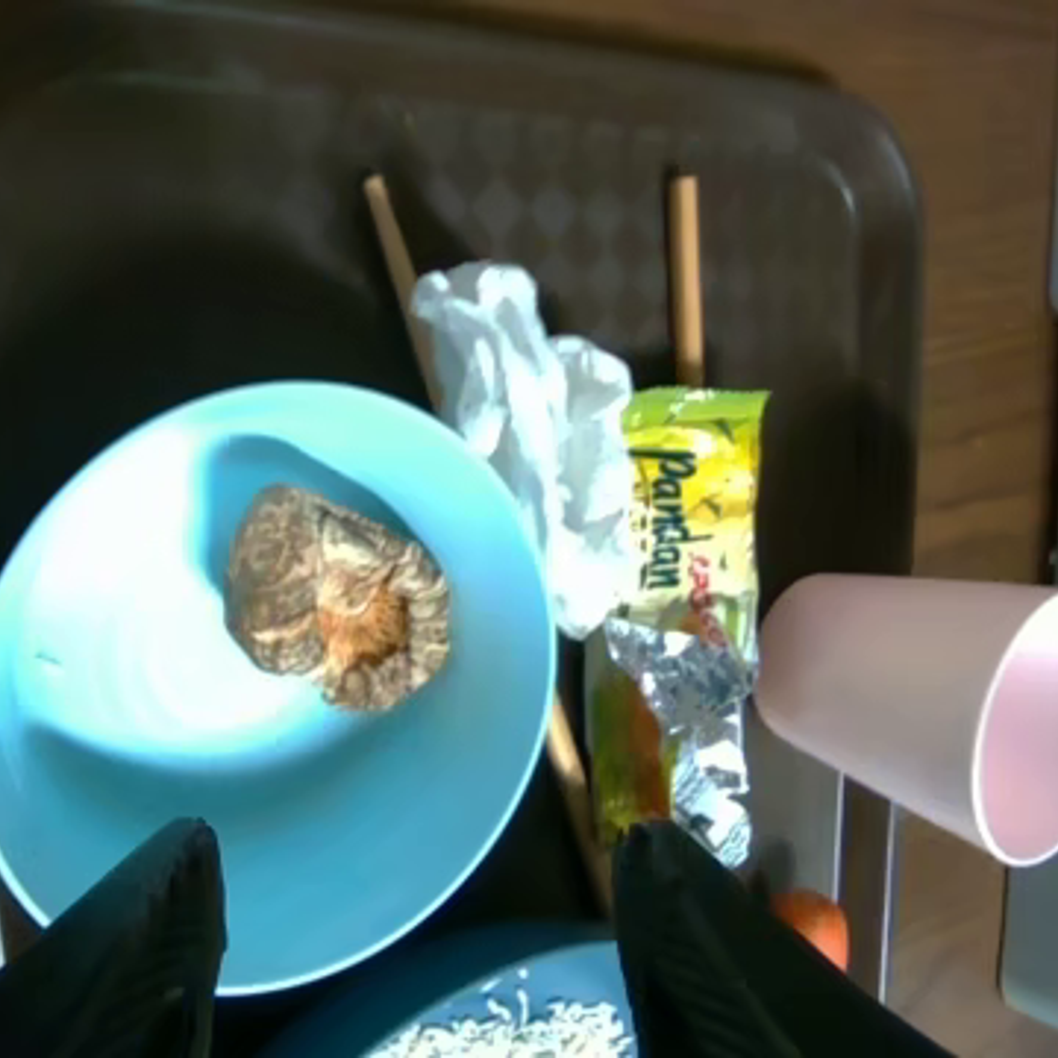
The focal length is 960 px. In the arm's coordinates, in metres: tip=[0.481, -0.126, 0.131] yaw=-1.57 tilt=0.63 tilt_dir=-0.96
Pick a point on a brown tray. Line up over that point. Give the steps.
Brown tray: pixel (133, 265)
Where the gripper would land: (108, 621)
Offset right in the image ≈ 0.007 m
Offset up in the image ≈ 0.076 m
Image right, in the arm's axes = (cos(yaw), sin(yaw)) = (cos(-1.57), sin(-1.57)) = (0.001, -1.000)
Image up, in the arm's axes = (-sin(yaw), cos(yaw)) = (1.000, 0.001)
Move = offset right * image right + offset up * image up = 0.007 * (0.001, -1.000) + 0.076 * (1.000, 0.001) = (0.076, -0.007) m
Goal = tip + move = (0.481, -0.126) + (0.076, -0.007) = (0.557, -0.133) m
Distance to move = sqrt(0.076^2 + (-0.007)^2) = 0.076 m
Lined up already (within 0.02 m)? 0.076 >= 0.02, so no
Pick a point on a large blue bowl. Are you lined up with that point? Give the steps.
Large blue bowl: pixel (133, 733)
Where the gripper would land: (108, 621)
Offset right in the image ≈ 0.005 m
Offset up in the image ≈ -0.026 m
Image right, in the arm's axes = (cos(yaw), sin(yaw)) = (cos(-1.57), sin(-1.57)) = (0.001, -1.000)
Image up, in the arm's axes = (-sin(yaw), cos(yaw)) = (1.000, 0.001)
Move = offset right * image right + offset up * image up = 0.005 * (0.001, -1.000) + (-0.026) * (1.000, 0.001) = (-0.026, -0.005) m
Goal = tip + move = (0.481, -0.126) + (-0.026, -0.005) = (0.455, -0.131) m
Distance to move = sqrt((-0.026)^2 + (-0.005)^2) = 0.026 m
Lined up (within 0.02 m)? 0.026 >= 0.02, so no
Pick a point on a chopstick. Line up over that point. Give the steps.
Chopstick: pixel (389, 239)
Where the gripper would land: (108, 621)
Offset right in the image ≈ 0.065 m
Offset up in the image ≈ 0.087 m
Image right, in the arm's axes = (cos(yaw), sin(yaw)) = (cos(-1.57), sin(-1.57)) = (0.001, -1.000)
Image up, in the arm's axes = (-sin(yaw), cos(yaw)) = (1.000, 0.001)
Move = offset right * image right + offset up * image up = 0.065 * (0.001, -1.000) + 0.087 * (1.000, 0.001) = (0.087, -0.065) m
Goal = tip + move = (0.481, -0.126) + (0.087, -0.065) = (0.568, -0.191) m
Distance to move = sqrt(0.087^2 + (-0.065)^2) = 0.109 m
Lined up already (within 0.02 m)? 0.109 >= 0.02, so no
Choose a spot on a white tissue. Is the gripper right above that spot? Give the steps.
White tissue: pixel (539, 386)
Where the gripper would land: (108, 621)
Offset right in the image ≈ 0.074 m
Offset up in the image ≈ 0.052 m
Image right, in the arm's axes = (cos(yaw), sin(yaw)) = (cos(-1.57), sin(-1.57)) = (0.001, -1.000)
Image up, in the arm's axes = (-sin(yaw), cos(yaw)) = (1.000, 0.001)
Move = offset right * image right + offset up * image up = 0.074 * (0.001, -1.000) + 0.052 * (1.000, 0.001) = (0.052, -0.074) m
Goal = tip + move = (0.481, -0.126) + (0.052, -0.074) = (0.533, -0.200) m
Distance to move = sqrt(0.052^2 + (-0.074)^2) = 0.090 m
Lined up (within 0.02 m)? 0.090 >= 0.02, so no
